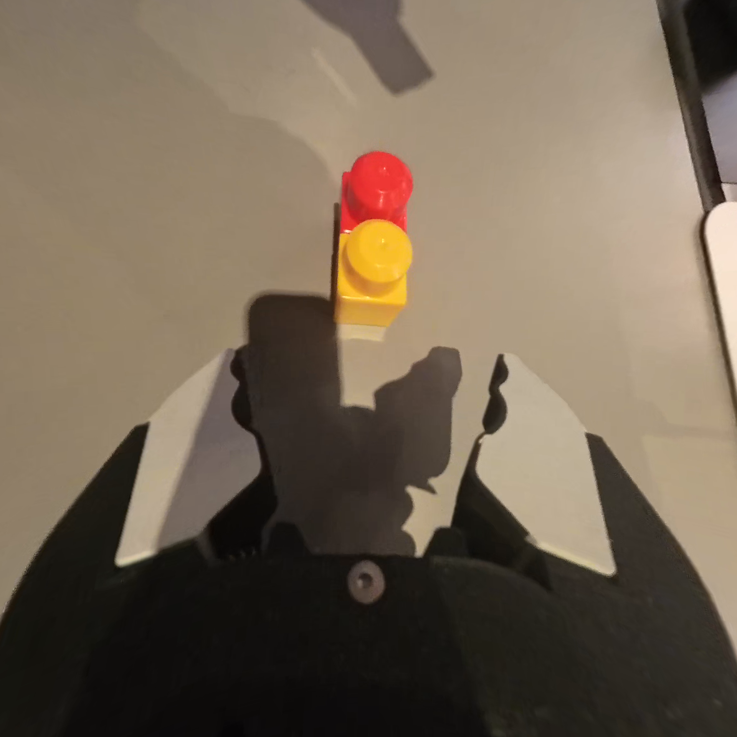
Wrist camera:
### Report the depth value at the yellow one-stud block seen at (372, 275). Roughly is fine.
~0.12 m.

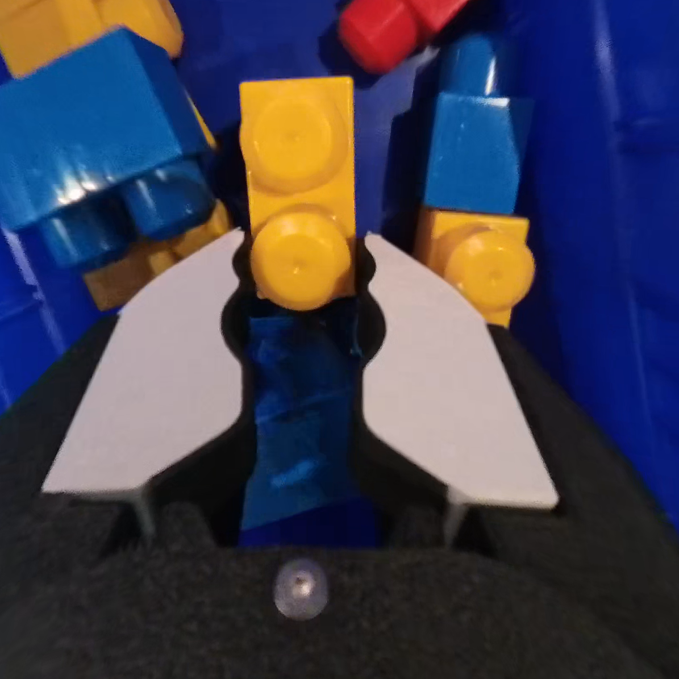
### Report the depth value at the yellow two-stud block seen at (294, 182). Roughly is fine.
~0.11 m.

